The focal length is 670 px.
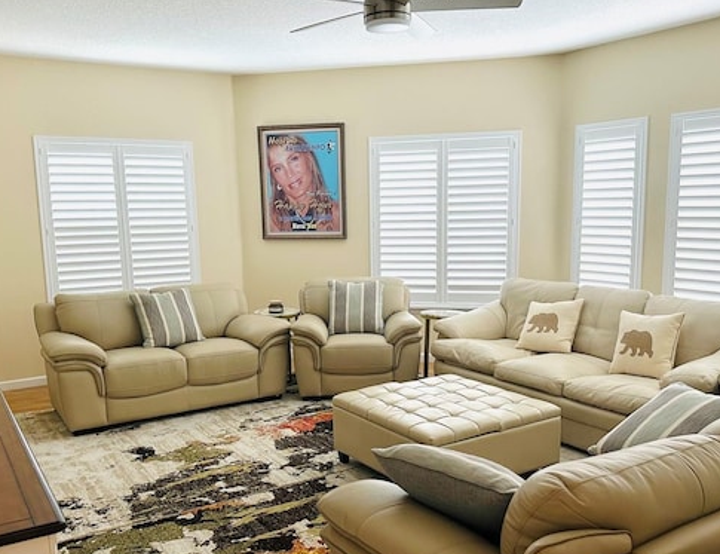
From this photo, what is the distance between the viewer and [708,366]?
11.8 ft

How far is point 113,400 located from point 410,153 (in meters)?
3.41

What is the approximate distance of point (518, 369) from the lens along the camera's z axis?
4.35 m

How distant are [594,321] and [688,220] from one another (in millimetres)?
1168

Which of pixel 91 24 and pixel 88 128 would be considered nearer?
pixel 91 24

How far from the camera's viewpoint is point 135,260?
6181 millimetres

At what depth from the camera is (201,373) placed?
16.1ft

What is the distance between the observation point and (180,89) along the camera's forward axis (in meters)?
6.34

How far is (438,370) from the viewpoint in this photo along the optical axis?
5.09 metres

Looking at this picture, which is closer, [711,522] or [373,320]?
[711,522]

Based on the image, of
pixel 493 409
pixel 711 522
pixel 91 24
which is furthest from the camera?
pixel 91 24

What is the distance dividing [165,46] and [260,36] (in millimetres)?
827

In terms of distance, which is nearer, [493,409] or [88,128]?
[493,409]

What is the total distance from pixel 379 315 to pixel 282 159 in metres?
2.00

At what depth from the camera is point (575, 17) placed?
4.69 meters

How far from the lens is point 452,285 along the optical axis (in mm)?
6350

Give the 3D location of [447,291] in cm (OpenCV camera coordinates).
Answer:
(84, 14, 638)

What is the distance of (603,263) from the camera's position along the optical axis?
227 inches

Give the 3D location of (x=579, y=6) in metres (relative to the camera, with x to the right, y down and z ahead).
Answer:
(1.44, -1.77, 4.43)

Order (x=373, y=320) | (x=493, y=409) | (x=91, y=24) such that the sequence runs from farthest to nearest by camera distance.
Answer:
(x=373, y=320)
(x=91, y=24)
(x=493, y=409)

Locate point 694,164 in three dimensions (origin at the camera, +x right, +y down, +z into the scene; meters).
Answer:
(2.50, -0.84, 5.00)

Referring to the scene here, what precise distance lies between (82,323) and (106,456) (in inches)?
47.7

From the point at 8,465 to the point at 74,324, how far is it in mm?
3177
